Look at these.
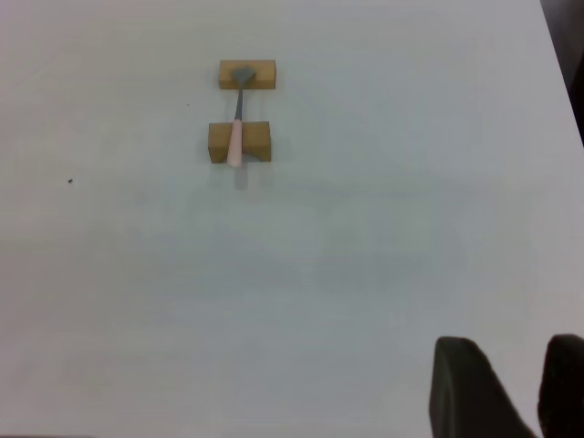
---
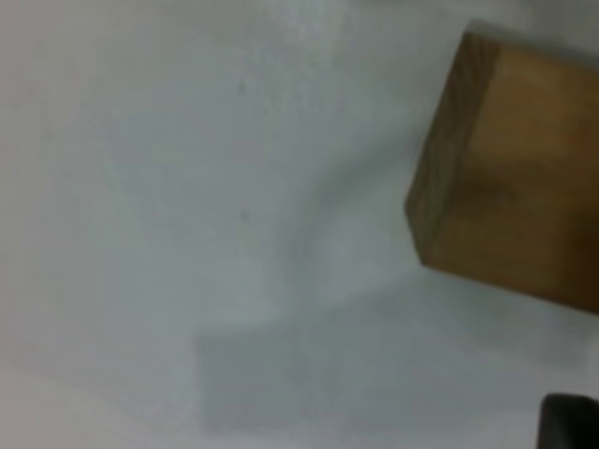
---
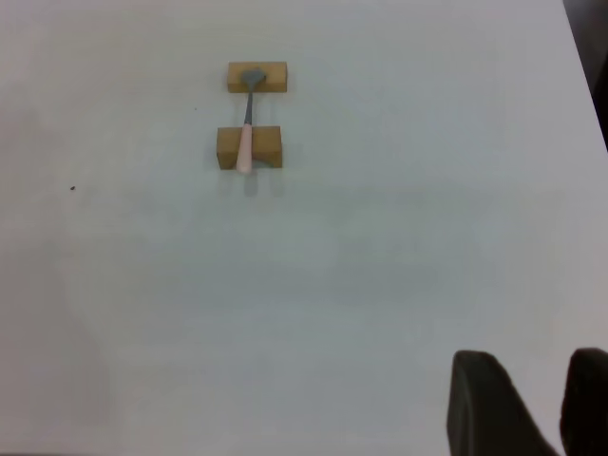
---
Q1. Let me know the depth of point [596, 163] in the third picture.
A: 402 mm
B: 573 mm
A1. B

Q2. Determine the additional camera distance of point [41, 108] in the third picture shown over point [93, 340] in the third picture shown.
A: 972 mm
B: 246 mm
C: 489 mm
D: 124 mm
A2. D

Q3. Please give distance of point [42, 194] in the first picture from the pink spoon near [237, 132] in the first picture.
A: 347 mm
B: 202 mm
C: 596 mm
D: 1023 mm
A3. B

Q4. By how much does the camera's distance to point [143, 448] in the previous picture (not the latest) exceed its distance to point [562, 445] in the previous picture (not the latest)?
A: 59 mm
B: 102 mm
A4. A

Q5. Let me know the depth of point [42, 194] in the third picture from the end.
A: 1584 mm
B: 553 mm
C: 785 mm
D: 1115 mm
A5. B

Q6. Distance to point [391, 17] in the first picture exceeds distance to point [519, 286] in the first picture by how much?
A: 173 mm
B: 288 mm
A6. A

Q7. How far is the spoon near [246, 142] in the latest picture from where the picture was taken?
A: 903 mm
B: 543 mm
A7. B

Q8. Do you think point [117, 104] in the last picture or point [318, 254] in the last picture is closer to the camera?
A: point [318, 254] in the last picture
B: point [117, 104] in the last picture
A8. A

